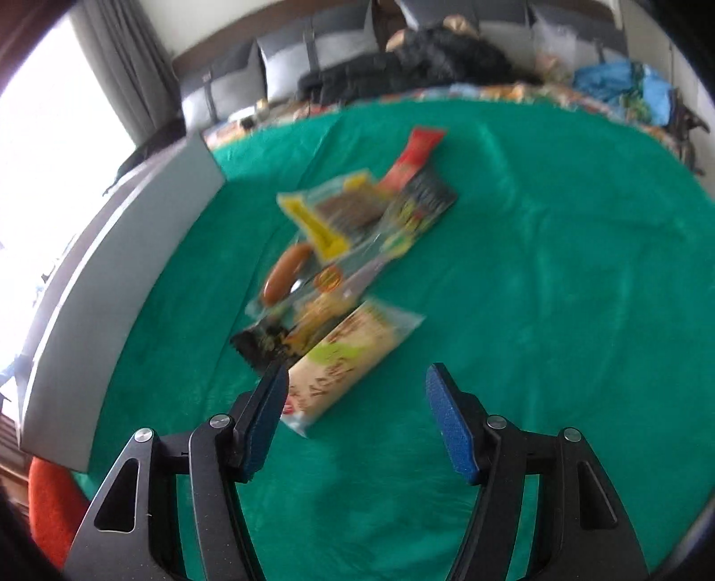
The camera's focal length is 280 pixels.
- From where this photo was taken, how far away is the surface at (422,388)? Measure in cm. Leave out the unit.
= 14
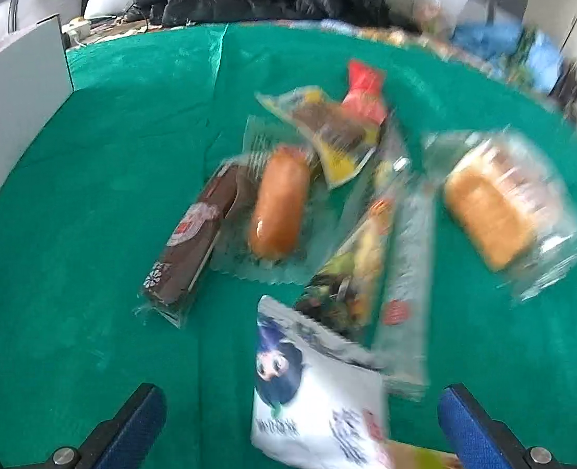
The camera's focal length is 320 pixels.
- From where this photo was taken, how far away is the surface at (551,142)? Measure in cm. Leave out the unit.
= 38
